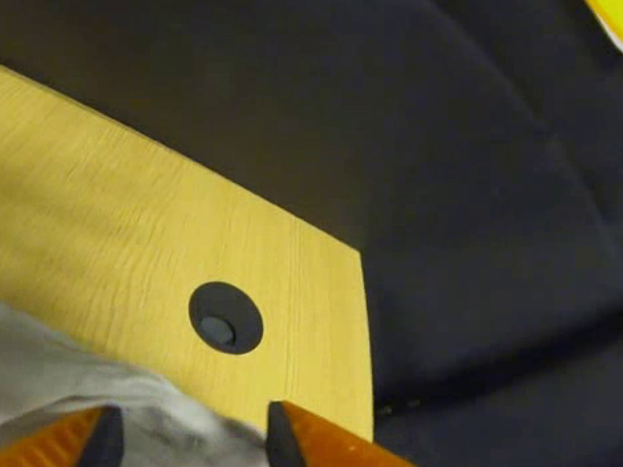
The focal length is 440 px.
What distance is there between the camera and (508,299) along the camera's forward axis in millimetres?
398

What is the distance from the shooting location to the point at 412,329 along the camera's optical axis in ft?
1.467

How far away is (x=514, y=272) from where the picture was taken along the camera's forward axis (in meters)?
0.388

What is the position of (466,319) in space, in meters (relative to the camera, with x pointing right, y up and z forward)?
(0.168, -0.099, 0.421)

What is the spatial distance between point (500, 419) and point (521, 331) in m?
0.114

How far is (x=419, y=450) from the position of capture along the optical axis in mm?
423

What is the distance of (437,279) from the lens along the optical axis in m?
0.419

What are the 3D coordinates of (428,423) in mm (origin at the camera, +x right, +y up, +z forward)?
(146, -238, 428)

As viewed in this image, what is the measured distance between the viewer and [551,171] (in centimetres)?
29.7

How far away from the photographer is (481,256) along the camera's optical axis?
1.285 ft

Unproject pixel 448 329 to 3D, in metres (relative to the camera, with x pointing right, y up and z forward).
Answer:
(0.151, -0.114, 0.432)

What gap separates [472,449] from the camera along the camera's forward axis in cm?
40.9

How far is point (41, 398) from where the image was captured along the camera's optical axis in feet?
0.519
